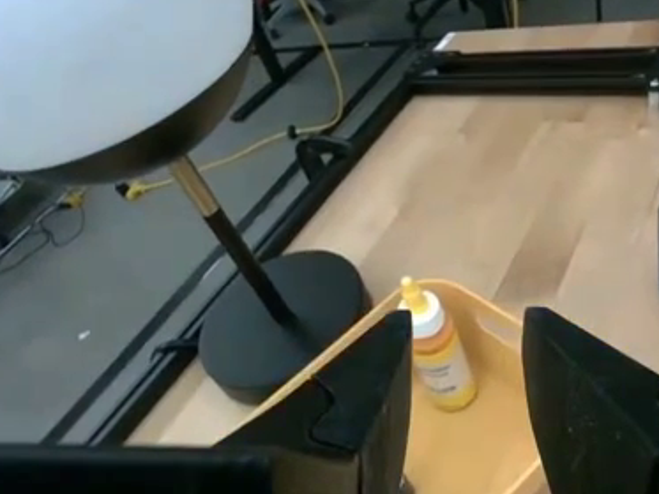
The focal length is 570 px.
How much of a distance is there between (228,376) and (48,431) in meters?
1.566

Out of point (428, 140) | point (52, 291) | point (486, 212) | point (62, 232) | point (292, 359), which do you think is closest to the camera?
point (292, 359)

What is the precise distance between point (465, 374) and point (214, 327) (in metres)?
0.240

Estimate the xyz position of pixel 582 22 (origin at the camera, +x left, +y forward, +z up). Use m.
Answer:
(-1.061, 2.272, 0.948)

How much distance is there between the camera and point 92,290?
2.255 meters

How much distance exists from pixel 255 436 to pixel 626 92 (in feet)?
2.115

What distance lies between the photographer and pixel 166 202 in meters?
2.555

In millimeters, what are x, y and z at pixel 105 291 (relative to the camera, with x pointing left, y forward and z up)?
(808, 2214, -165)

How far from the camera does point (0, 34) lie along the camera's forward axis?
0.259 meters

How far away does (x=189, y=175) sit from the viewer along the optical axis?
40.3cm

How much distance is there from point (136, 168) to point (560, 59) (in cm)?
53.7

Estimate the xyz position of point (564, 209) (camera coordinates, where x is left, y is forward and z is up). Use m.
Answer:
(-0.214, 0.497, 0.034)

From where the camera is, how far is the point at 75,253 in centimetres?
251.4

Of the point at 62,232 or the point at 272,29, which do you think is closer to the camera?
the point at 62,232

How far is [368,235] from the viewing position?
22.66 inches

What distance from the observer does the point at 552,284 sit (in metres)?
0.441

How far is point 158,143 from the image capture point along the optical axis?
315 millimetres

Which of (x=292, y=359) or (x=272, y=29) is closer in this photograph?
(x=292, y=359)

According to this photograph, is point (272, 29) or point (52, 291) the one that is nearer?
point (52, 291)

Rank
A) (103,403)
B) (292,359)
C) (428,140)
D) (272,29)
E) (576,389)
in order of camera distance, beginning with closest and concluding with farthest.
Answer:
(576,389)
(292,359)
(428,140)
(103,403)
(272,29)

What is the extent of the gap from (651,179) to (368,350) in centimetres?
49.2

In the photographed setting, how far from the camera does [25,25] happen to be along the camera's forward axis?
0.259 m

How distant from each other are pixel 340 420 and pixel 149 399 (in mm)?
484
